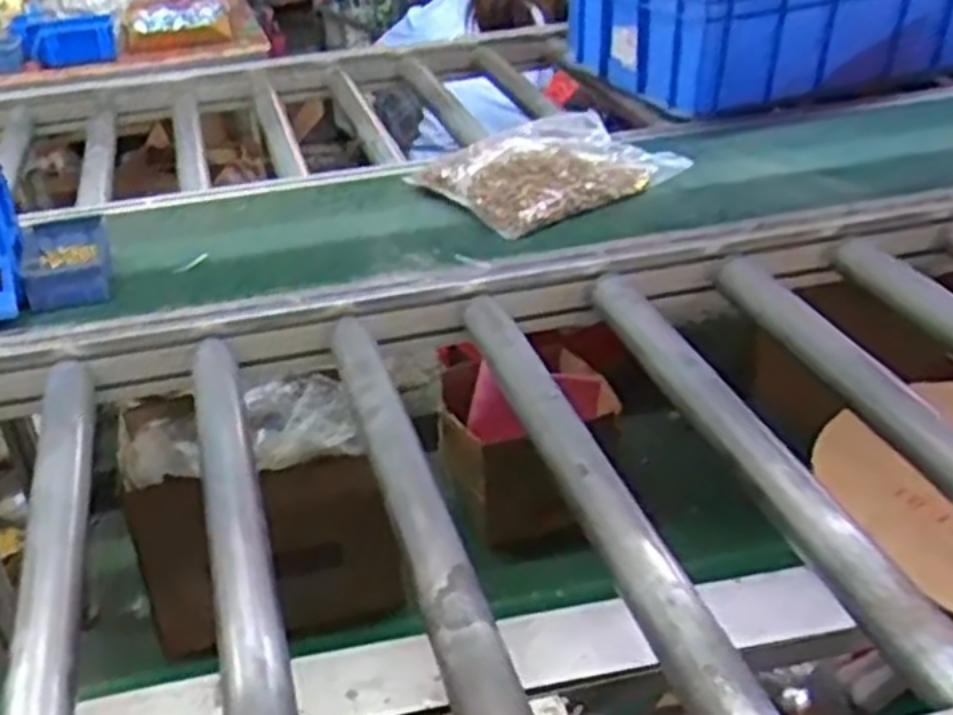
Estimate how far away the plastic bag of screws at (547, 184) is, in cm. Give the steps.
Opposite edges: (405, 180), (692, 162)
Real size ≈ 37.6 cm
Size in pixels = √((692 − 405)² + (180 − 162)²) = 288 px
Focal length ≈ 940 px
Distance from the camera = focal length × real size ÷ size in pixels = 940 × 37.6 ÷ 288 = 122.7 cm
